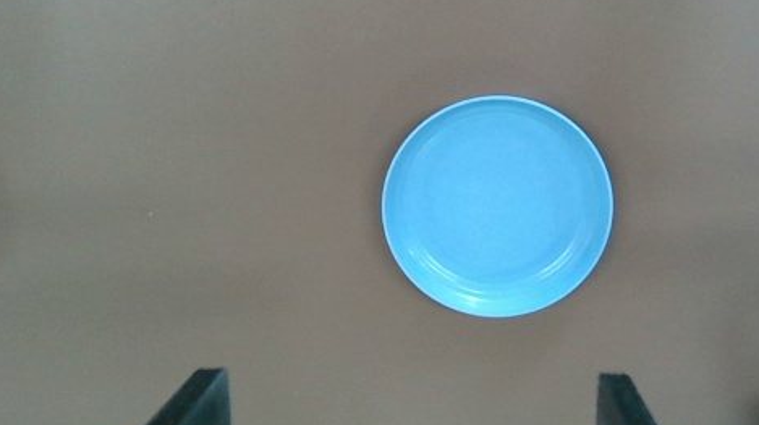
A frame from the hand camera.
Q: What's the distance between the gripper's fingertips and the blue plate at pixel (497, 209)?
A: About 39.9 cm.
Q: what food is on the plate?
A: None, the plate is empty.
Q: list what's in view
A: A blue plate, a plain brownish-grey surface and two dark gripper fingertips at the bottom edge.
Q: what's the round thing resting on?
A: It's resting on a plain brownish-grey surface.
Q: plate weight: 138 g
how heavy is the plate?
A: 138 g
